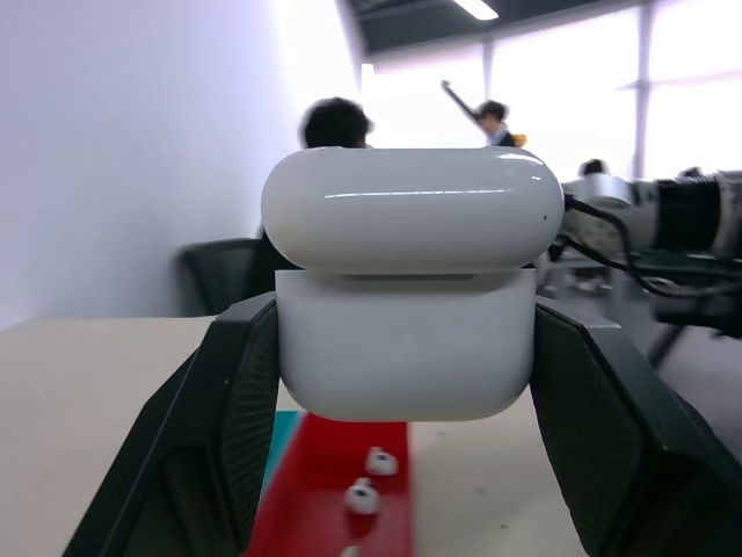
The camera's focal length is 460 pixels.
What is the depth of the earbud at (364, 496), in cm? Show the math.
True span ~ 2.2 cm
Edges: (344, 496), (378, 496)
Span in pixels = 378 - 344 = 34 px
Distance from the camera = focal length * true span / span in pixels = 460 * 2.2 / 34 = 29.8 cm
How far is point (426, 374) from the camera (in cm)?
8.6
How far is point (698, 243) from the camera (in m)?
0.335
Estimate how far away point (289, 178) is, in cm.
7.9
